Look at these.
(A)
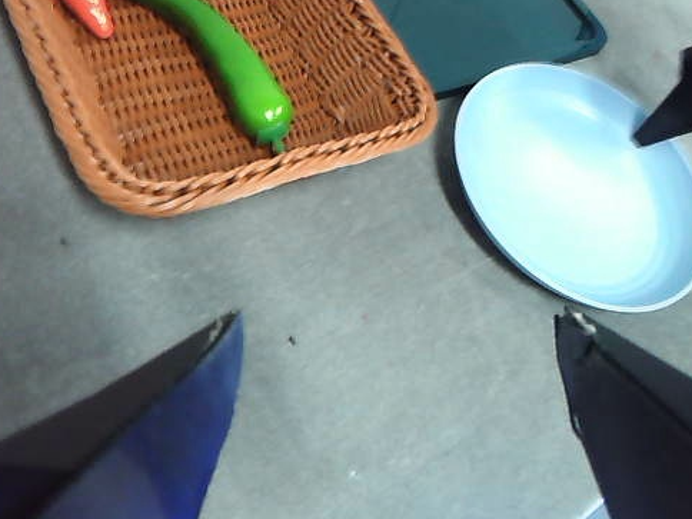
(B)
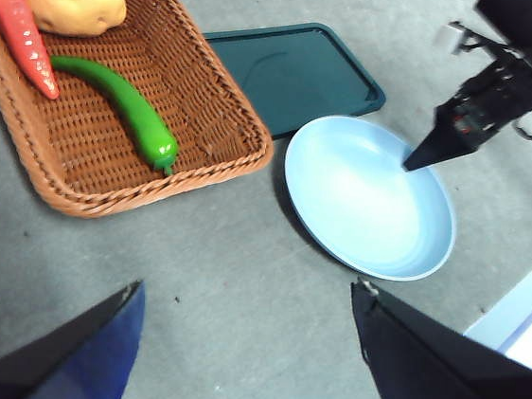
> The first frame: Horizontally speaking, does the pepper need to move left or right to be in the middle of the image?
right
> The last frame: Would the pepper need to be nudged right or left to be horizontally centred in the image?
right
